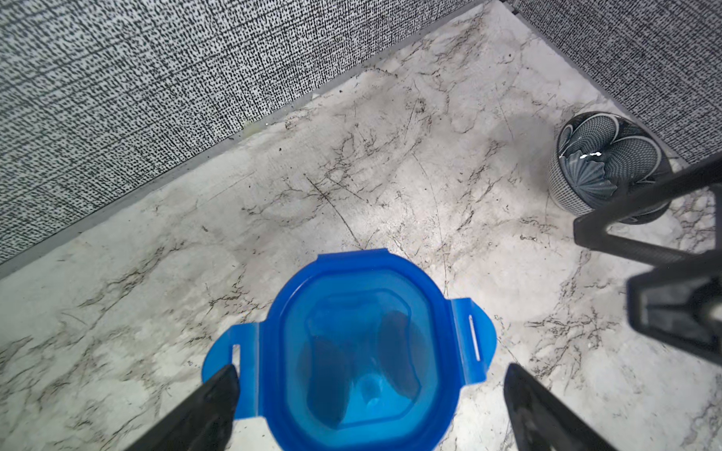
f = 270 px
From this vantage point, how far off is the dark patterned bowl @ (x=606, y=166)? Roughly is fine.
About 29 centimetres.
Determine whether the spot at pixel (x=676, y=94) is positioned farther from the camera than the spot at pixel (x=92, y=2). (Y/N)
Y.
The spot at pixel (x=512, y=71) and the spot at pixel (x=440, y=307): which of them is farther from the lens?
The spot at pixel (x=512, y=71) is more distant.
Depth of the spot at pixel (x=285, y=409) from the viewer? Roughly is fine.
10 centimetres.
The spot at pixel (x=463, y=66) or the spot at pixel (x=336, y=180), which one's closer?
Pretty sure it's the spot at pixel (x=336, y=180).
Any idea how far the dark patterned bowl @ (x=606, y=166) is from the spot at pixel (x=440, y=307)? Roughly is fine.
Estimated: 31 centimetres.
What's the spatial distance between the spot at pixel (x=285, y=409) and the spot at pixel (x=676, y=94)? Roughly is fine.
About 56 centimetres apart.
